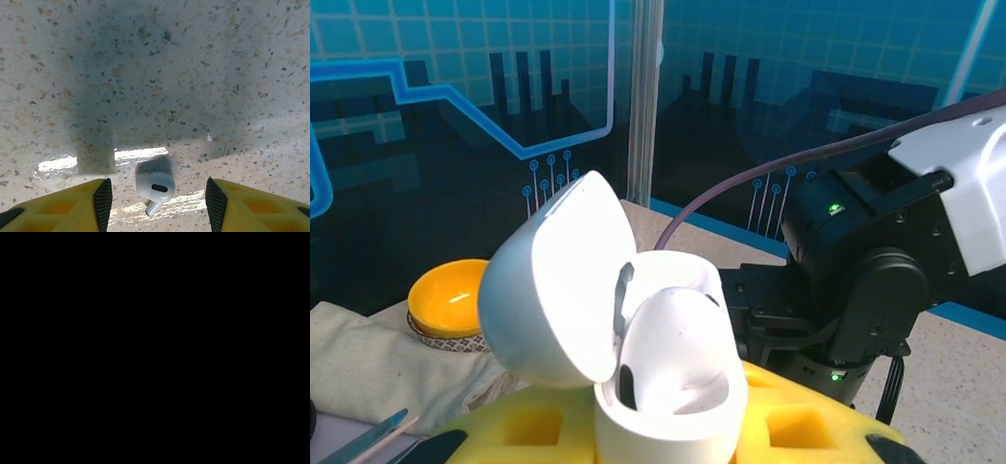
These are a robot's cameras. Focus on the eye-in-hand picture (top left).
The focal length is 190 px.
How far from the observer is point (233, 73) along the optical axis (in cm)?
9.0

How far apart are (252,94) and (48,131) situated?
10.2 cm

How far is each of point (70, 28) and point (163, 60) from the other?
40mm

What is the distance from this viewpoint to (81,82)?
84 mm

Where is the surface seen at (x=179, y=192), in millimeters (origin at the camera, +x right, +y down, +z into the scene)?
(14, 45, 113)

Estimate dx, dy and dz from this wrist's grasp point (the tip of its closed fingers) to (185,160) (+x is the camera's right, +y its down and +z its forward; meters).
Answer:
(0.015, -0.011, 0.012)

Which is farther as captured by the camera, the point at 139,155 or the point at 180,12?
the point at 139,155

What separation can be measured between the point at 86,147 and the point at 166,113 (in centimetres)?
4.4

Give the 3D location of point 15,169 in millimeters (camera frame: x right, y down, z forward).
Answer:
(-72, 27, 96)

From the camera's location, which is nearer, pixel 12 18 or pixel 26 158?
pixel 12 18

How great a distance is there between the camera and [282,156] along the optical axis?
11.1 centimetres

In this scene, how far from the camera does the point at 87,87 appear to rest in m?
0.085

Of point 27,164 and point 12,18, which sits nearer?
point 12,18

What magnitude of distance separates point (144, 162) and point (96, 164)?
0.025 metres

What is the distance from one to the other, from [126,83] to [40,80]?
3.7cm

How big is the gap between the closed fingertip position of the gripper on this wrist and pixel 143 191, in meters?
0.011

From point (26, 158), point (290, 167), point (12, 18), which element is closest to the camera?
point (12, 18)

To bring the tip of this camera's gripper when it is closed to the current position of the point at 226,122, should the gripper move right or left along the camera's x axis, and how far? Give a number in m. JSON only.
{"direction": "right", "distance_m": 0.036}

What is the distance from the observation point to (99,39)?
78mm

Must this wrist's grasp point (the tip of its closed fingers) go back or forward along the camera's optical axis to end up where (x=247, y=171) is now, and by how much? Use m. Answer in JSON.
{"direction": "forward", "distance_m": 0.019}

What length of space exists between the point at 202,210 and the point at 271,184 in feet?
0.154

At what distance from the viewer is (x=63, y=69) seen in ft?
0.266

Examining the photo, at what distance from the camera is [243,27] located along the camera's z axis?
0.272 ft

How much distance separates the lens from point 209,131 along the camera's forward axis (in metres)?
0.100

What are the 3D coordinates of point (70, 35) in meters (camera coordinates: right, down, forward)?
(-0.035, -0.034, 0.077)

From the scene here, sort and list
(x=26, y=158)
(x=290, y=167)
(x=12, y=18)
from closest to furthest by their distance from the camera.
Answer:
(x=12, y=18) → (x=26, y=158) → (x=290, y=167)

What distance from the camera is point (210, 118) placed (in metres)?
0.097
